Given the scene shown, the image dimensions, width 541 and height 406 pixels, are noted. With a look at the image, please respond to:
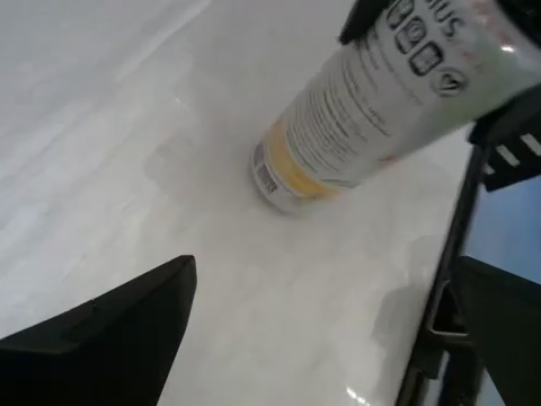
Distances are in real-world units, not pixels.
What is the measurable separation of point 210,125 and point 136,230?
0.079m

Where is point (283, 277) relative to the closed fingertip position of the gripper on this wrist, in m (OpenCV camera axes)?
(-0.008, 0.025, 0.110)

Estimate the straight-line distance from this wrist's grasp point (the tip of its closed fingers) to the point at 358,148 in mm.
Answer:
68

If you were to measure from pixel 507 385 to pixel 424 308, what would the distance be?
19.5 cm

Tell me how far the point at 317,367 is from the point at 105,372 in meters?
0.170

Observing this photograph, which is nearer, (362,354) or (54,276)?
(54,276)

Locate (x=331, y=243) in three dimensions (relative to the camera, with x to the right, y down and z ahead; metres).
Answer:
(0.041, 0.027, 0.242)

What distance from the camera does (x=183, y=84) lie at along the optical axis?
0.228 m

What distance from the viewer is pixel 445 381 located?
0.747 ft

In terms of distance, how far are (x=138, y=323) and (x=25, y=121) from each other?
0.156 meters

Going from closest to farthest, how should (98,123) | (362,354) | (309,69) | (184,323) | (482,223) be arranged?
(184,323), (98,123), (362,354), (309,69), (482,223)

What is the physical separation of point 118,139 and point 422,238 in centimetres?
22.6

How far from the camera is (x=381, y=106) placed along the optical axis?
13.7 cm

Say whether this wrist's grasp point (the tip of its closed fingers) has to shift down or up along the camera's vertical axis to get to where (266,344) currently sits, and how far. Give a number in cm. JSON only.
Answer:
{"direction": "down", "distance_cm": 5.8}

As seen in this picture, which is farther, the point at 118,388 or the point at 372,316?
the point at 372,316

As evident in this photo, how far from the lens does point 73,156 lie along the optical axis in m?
0.188

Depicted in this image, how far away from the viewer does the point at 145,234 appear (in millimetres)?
192

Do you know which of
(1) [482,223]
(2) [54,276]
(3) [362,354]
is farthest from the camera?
(1) [482,223]

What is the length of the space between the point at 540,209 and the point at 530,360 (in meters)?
2.428

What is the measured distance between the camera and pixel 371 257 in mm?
254

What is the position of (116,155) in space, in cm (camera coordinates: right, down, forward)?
(-8.1, -2.5, 19.7)

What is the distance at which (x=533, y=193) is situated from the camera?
2001 millimetres

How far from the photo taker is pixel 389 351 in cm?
23.7

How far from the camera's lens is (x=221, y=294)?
0.199 m

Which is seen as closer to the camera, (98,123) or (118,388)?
(118,388)

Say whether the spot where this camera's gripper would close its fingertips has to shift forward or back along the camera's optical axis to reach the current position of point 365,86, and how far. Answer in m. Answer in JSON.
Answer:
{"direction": "forward", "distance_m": 0.029}

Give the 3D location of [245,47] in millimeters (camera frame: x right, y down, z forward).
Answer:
(-18, -109, 258)
